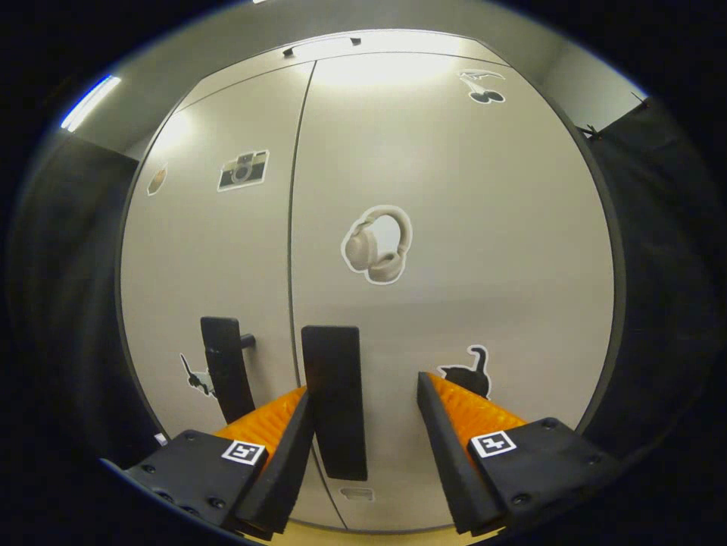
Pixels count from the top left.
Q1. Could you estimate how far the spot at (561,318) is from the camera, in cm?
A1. Roughly 12.9 cm from the viewpoint.

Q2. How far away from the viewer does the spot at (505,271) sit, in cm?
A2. Its depth is about 13.9 cm.

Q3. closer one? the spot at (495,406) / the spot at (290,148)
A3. The spot at (495,406) is closer.

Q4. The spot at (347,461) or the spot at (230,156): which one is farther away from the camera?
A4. The spot at (230,156) is further away.

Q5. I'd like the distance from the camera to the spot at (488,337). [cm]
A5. 13.8 cm, roughly.

